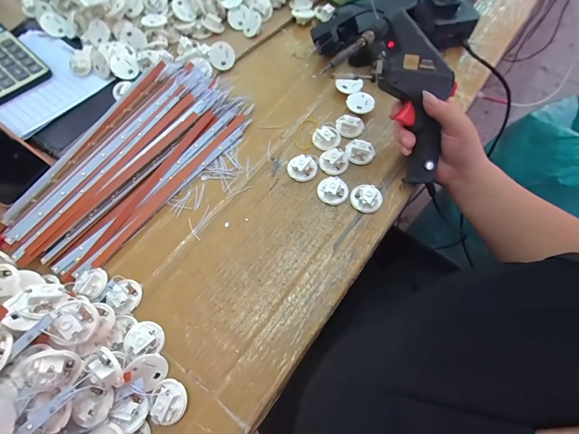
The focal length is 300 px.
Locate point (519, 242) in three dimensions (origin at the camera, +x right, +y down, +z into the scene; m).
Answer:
(0.280, 0.031, 0.368)

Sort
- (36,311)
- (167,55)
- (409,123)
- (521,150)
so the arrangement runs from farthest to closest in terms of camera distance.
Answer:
(521,150) > (167,55) > (409,123) > (36,311)

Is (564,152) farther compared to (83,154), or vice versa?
(564,152)

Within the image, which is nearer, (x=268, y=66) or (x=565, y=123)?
(x=268, y=66)

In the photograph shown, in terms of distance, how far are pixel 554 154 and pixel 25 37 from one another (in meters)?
0.994

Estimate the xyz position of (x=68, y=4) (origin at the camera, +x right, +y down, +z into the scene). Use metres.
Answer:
(-0.369, -0.356, 0.504)

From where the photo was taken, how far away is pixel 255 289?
1.128 feet

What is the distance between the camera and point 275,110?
17.82 inches

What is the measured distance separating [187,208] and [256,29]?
329mm

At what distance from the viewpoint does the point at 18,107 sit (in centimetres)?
44.4

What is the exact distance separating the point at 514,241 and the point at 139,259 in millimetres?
457

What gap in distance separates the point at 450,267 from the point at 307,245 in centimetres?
26.6

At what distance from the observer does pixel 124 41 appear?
18.74 inches

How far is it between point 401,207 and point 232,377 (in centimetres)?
27.5

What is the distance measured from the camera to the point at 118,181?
386mm

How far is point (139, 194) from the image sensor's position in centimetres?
38.6

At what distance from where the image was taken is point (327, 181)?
15.16 inches

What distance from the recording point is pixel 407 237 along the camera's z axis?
53.6 cm

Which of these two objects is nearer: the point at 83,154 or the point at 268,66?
the point at 83,154

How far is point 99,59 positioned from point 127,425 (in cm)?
49.2

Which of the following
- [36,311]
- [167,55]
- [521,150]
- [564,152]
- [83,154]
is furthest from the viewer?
[521,150]

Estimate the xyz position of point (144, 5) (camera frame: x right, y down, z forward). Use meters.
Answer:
(-0.232, -0.341, 0.484)

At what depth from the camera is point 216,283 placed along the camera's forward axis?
348 mm
